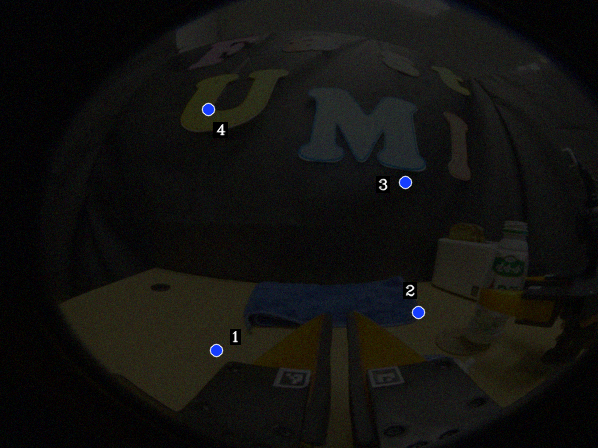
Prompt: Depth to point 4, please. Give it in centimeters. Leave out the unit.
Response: 51.8

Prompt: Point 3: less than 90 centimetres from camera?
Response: Yes.

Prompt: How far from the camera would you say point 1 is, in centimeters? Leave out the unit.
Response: 23.9

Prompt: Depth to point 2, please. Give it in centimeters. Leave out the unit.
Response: 33.8

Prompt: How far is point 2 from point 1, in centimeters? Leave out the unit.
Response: 40.4

